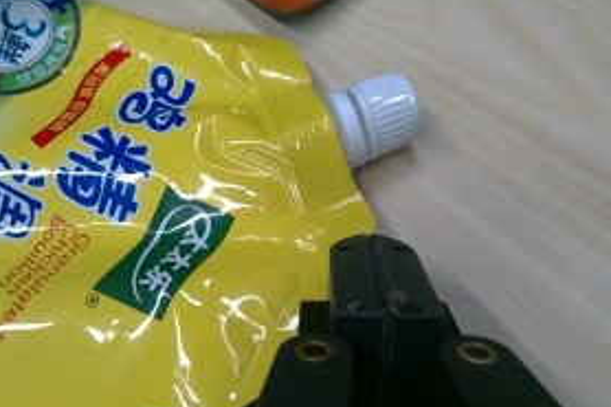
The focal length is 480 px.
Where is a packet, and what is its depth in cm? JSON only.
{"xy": [108, 199], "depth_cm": 9.9}
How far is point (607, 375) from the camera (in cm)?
11.0
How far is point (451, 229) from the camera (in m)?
0.126
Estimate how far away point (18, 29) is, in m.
0.139
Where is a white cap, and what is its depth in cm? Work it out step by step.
Position in the image: (374, 108)
Edge pixels: (365, 82), (390, 150)
Apparent span = sqrt((390 - 365)**2 + (150 - 82)**2) = 72 px
Actual span ~ 2.0 cm
Distance from the camera = focal length * actual span / apparent span = 480 * 2.0 / 72 = 13.3 cm
